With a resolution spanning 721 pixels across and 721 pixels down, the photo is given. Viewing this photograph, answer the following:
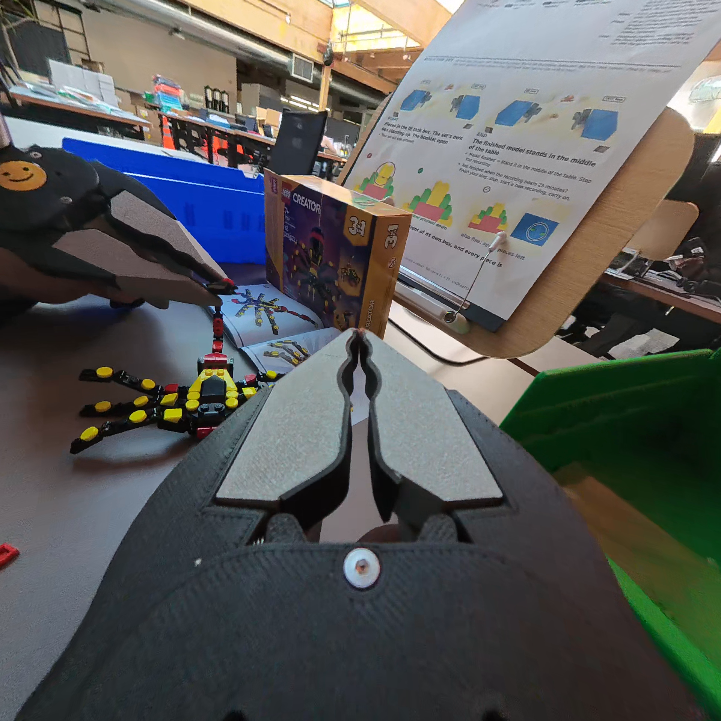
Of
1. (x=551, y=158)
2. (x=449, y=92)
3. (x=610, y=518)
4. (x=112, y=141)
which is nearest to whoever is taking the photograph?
(x=610, y=518)

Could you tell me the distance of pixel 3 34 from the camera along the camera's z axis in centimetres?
402.1

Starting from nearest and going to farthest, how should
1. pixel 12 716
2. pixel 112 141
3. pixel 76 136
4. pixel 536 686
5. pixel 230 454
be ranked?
1. pixel 536 686
2. pixel 230 454
3. pixel 12 716
4. pixel 76 136
5. pixel 112 141

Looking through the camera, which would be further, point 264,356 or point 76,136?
point 76,136

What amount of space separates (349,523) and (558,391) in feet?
0.48

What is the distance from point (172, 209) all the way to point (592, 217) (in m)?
0.45

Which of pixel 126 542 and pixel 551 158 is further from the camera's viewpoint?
pixel 551 158

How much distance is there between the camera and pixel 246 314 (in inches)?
12.79

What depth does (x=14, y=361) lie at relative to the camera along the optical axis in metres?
0.22

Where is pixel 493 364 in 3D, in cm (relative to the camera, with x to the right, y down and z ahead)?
(16.6, 0.5, 37.7)

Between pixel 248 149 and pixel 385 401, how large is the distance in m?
5.30

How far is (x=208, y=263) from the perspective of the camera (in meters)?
0.22

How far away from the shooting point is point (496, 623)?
4.4 cm

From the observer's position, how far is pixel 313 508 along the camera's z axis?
0.228ft

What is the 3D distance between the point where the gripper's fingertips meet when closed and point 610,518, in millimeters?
233

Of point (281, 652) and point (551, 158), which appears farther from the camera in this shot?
point (551, 158)

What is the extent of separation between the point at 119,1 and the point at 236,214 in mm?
7914

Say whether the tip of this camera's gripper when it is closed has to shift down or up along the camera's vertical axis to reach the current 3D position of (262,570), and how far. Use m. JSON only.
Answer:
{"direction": "down", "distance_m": 0.048}

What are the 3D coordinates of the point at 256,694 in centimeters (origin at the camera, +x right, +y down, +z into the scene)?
(-1.3, 4.2, 3.8)

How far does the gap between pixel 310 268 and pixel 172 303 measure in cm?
15.6

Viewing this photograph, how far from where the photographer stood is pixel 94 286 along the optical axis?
237mm

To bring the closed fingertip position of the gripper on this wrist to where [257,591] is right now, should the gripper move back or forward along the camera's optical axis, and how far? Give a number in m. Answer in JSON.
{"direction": "back", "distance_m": 0.106}

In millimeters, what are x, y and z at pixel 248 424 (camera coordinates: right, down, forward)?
(-30, 17, 82)

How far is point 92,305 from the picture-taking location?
29.7cm

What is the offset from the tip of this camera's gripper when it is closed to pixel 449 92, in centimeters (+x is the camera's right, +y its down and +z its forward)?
(10.2, -29.1, 19.2)

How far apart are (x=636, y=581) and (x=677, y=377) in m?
0.18

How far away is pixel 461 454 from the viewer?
7.5cm
